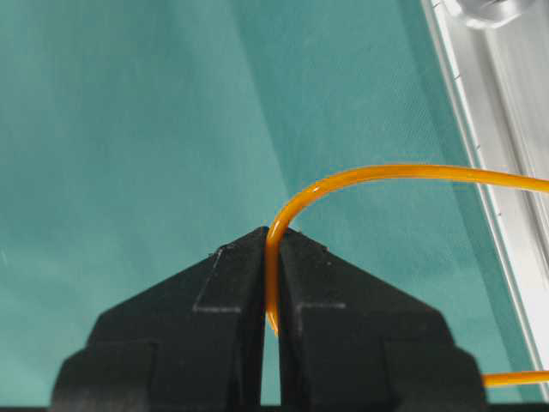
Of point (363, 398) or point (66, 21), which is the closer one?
point (363, 398)

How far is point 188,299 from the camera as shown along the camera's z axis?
9.0 centimetres

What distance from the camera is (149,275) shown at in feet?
0.994

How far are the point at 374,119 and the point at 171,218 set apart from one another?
0.115 m

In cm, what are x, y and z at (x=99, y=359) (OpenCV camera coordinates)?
(-2.2, 1.9, 7.1)

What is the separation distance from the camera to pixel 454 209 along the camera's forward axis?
0.267 metres

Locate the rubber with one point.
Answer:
(360,180)

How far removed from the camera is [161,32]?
0.872ft

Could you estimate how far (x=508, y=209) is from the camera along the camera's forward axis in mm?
234

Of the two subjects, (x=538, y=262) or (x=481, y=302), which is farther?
(x=481, y=302)

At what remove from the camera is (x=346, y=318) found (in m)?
0.082

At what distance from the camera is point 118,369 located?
7.0cm

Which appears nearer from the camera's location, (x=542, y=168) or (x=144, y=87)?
(x=542, y=168)

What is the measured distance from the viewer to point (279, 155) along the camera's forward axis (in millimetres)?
273

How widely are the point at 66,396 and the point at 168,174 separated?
0.226m

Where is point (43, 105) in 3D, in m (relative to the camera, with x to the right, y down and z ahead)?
(-0.118, -0.056, 0.288)

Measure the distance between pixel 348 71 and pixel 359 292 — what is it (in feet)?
0.596

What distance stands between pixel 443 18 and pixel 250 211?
12.6 centimetres
